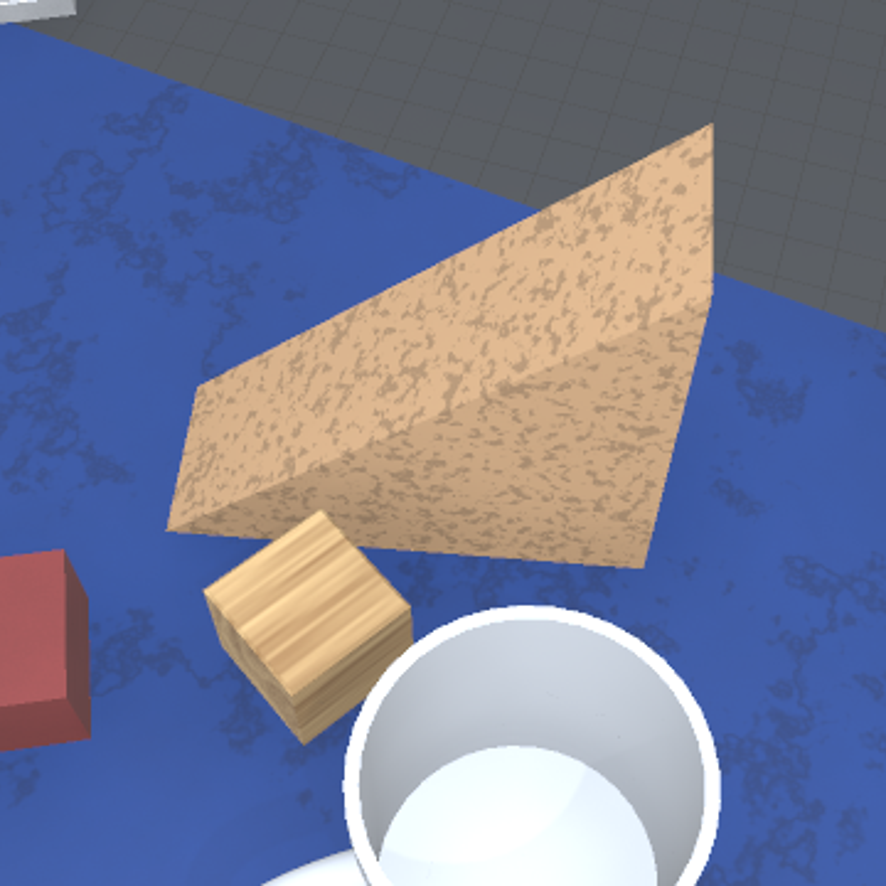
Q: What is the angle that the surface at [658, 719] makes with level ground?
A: 90°
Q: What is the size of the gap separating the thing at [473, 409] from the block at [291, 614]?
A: 0.7 cm
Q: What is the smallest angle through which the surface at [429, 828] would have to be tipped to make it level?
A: 0°
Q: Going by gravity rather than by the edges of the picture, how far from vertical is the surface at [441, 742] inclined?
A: 0°
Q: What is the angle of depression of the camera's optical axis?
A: 59°
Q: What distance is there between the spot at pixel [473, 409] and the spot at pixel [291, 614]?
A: 6.9 cm
